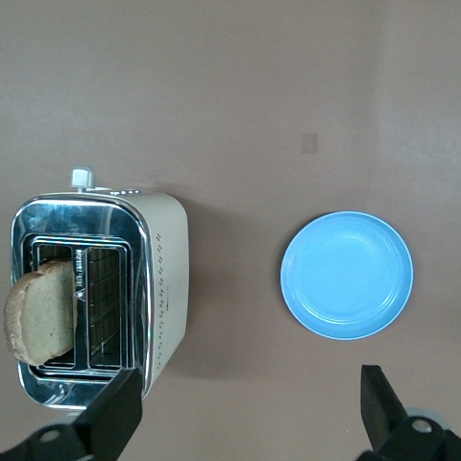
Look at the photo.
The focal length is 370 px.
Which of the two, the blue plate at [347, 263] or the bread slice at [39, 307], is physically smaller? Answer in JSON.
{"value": "bread slice"}
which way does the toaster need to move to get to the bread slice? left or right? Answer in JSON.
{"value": "left"}
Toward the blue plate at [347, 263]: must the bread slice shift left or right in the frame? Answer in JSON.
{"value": "right"}
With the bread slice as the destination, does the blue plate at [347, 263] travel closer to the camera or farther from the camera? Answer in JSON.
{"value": "closer"}
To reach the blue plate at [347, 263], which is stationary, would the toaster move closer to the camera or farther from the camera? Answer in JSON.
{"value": "farther"}
